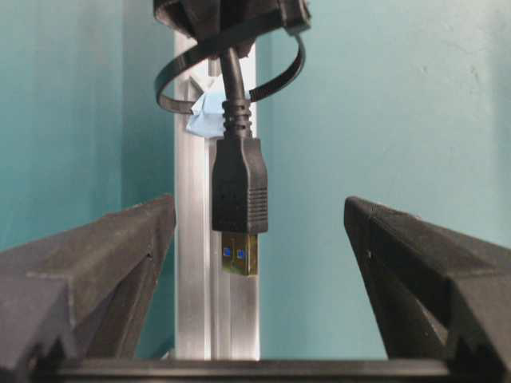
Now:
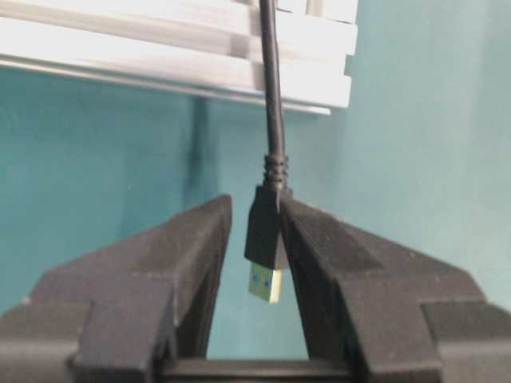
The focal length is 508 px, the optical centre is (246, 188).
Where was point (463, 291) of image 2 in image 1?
out of view
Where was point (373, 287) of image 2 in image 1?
on the gripper
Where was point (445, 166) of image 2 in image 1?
out of view
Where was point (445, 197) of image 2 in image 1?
out of view
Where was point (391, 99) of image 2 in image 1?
out of view
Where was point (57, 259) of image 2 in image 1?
out of view
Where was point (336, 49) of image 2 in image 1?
out of view
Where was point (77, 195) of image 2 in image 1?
out of view
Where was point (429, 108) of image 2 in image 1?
out of view
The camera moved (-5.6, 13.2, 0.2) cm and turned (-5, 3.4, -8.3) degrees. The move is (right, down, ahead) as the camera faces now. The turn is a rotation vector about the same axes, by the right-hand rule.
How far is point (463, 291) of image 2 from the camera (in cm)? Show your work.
Match in image 1: out of view, so can't triangulate
Estimated depth ~ 7.5 cm
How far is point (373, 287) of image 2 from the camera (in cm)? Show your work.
Match in image 1: it moves with the camera, so can't triangulate
Estimated depth ~ 7.6 cm
